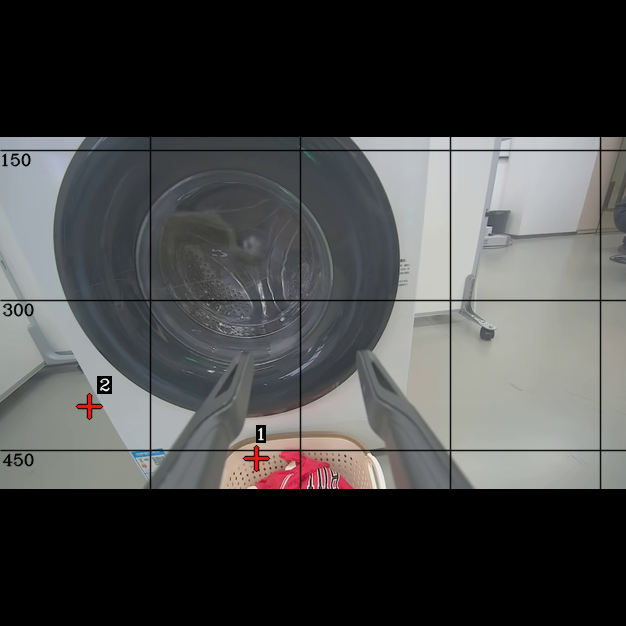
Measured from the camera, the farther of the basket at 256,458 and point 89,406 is point 89,406.
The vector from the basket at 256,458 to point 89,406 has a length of 58.4 centimeters.
